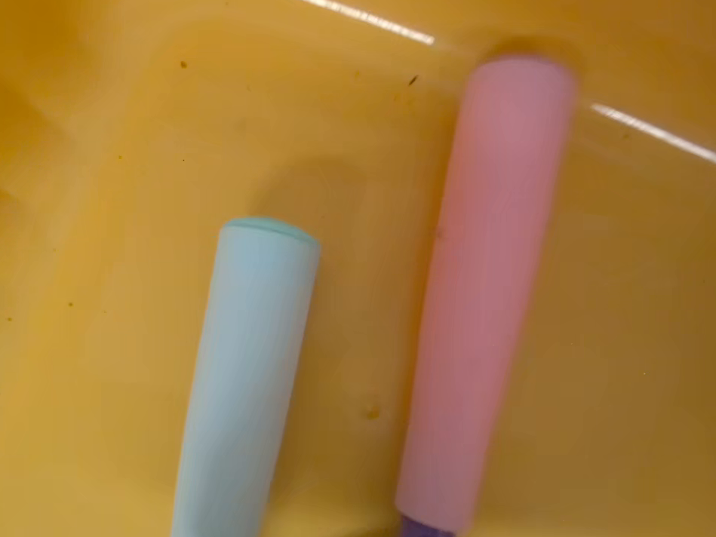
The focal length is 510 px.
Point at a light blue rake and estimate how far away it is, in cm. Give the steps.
Location: (245, 440)
Endpoints: (177, 482), (268, 500)
Span in the image = sqrt((268 - 177)**2 + (500 - 482)**2) = 93 px
Actual span ~ 2.0 cm
Depth = focal length * actual span / span in the image = 510 * 2.0 / 93 = 11.0 cm
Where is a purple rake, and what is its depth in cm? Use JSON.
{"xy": [479, 322], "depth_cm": 10.9}
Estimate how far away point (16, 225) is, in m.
0.126
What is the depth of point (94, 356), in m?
0.132
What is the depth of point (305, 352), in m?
0.127
